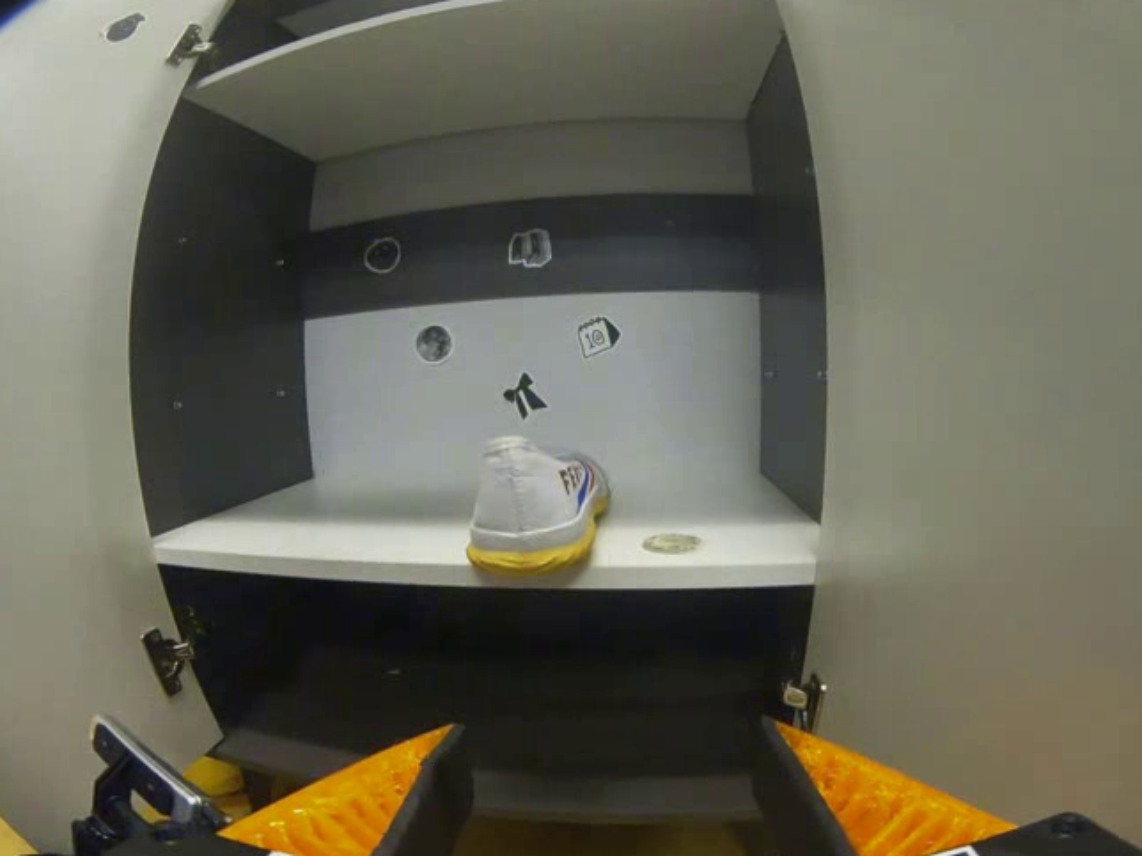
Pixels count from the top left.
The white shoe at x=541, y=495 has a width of 6 centimetres.
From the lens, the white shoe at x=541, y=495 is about 27 centimetres away.
